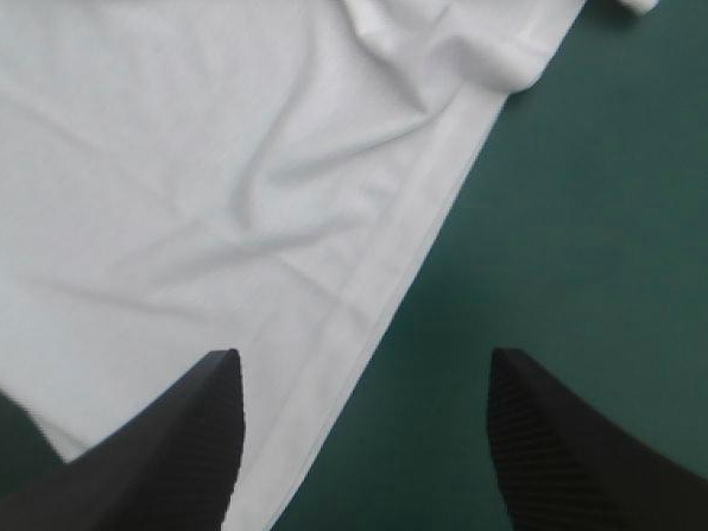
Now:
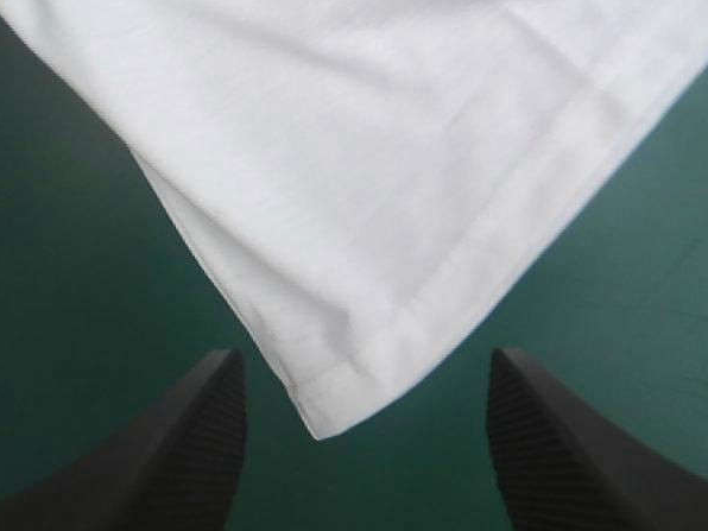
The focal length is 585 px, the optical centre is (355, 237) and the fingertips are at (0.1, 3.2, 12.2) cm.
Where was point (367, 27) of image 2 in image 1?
[182, 283]
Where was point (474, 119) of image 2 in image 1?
[270, 335]
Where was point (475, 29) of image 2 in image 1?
[259, 274]
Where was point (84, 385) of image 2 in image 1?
out of view
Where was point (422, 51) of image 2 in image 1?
[225, 294]
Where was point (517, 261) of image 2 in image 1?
[318, 435]
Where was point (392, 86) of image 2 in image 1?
[207, 320]
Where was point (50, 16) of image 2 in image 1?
out of view
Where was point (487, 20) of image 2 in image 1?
[267, 268]
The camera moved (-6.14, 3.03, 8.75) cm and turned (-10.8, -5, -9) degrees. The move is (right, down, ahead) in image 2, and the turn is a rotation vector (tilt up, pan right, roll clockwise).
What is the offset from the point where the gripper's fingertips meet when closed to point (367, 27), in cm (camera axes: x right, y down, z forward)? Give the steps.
Same point in image 1: (182, 283)
Lens distortion: small
With the camera's turn undone = (182, 283) rotated by (10.8, 5, 9) degrees = (239, 150)
Parallax in x = 239 - 367 = -128 px
Pixels from centre = 239 - 355 = -116 px
Depth = (focal length * move right - pixels from centre * move ahead) / parallax = (585 * (-6.14) - (-116) * 8.75) / (-128) = (-3591.9 - (-1015)) / (-128) = -2576.9 / (-128) = 20.1 cm
Right of the camera = (x - centre x) * depth / focal length = (367 - 355) * 20.1 / 585 = 0.4 cm
Down from the camera = (y - centre y) * depth / focal length = (27 - 237) * 20.1 / 585 = -7.2 cm
From the fingertips = (right, down, depth) - fingertips = (0.4, -7.2, 20.1) - (0.1, 3.2, 12.2) = (0.3, -10.4, 7.9) cm
Would the fingertips close on that exact spot? no
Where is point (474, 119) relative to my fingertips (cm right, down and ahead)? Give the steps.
Same point in image 1: (270, 335)
Lens distortion: small
With the camera's turn undone = (270, 335) rotated by (10.8, 5, 9) degrees = (317, 214)
Parallax in x = 317 - 474 = -157 px
Pixels from centre = 317 - 355 = -38 px
Depth = (focal length * move right - pixels from centre * move ahead) / parallax = (585 * (-6.14) - (-38) * 8.75) / (-157) = (-3591.9 - (-332.5)) / (-157) = -3259.4 / (-157) = 20.8 cm
Right of the camera = (x - centre x) * depth / focal length = (474 - 355) * 20.8 / 585 = 4.2 cm
Down from the camera = (y - centre y) * depth / focal length = (119 - 237) * 20.8 / 585 = -4.2 cm
From the fingertips = (right, down, depth) - fingertips = (4.2, -4.2, 20.8) - (0.1, 3.2, 12.2) = (4.1, -7.4, 8.6) cm
Would the fingertips close on that exact spot? no
